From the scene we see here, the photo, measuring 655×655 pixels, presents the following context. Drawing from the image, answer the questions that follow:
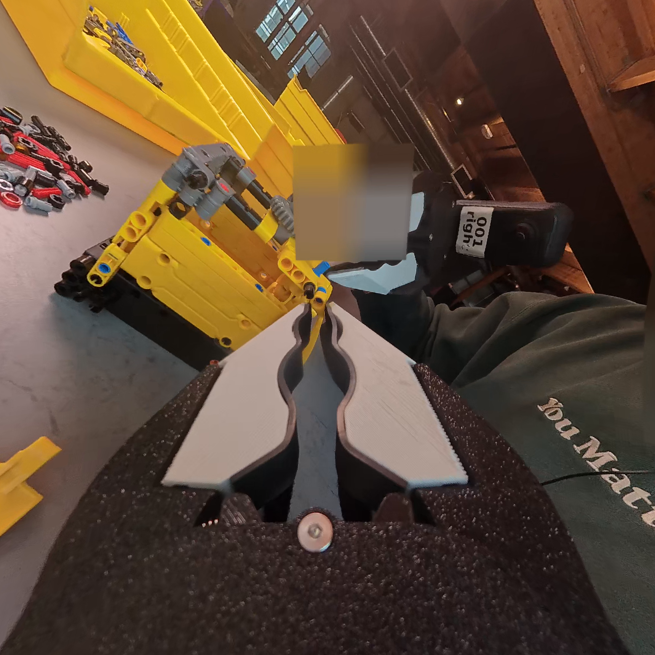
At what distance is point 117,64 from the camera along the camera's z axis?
0.24 meters

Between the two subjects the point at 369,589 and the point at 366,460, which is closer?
the point at 369,589

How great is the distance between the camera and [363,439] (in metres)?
0.07

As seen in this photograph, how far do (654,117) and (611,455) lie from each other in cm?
472.8

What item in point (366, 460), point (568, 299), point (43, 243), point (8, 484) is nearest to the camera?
point (366, 460)

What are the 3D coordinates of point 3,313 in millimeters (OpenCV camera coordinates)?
(-134, -5, 126)

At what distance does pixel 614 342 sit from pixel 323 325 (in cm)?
30.7

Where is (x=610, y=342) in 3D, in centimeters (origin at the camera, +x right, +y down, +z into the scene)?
(26.7, 1.5, 29.1)

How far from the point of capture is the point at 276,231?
0.493 ft

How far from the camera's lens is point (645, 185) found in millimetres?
3427

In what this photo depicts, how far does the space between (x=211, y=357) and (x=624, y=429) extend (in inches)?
11.92

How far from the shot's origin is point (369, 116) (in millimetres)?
5051

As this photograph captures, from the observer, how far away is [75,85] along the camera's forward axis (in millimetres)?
250

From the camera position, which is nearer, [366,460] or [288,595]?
[288,595]

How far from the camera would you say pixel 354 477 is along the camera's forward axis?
2.81 inches

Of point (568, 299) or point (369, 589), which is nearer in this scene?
point (369, 589)

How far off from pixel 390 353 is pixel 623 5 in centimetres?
467.5

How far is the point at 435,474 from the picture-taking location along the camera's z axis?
0.212 ft

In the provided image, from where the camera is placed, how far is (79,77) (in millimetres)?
246

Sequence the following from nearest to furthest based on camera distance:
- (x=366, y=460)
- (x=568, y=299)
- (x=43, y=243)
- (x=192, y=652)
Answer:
(x=192, y=652)
(x=366, y=460)
(x=43, y=243)
(x=568, y=299)

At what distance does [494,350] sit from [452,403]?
329 mm

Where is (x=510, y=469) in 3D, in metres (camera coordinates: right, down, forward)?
(0.040, 0.031, 0.066)

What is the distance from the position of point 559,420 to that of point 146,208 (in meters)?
0.33
